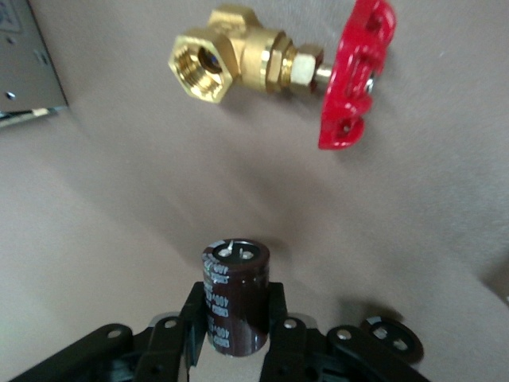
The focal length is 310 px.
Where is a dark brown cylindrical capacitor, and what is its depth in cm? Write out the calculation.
Position in the image: (235, 263)
Edges: (235, 239), (235, 356)
Size in the image = 356 - 239 = 117 px
Physical size ≈ 5.1 cm
Distance from the camera = focal length × physical size / size in the image = 310 × 5.1 / 117 = 13.5 cm
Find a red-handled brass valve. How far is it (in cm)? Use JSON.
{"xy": [234, 51], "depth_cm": 11.1}
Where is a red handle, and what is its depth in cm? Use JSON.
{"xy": [368, 33], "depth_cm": 8.8}
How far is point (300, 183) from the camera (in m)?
0.153
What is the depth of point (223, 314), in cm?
12.8
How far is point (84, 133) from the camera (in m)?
0.173
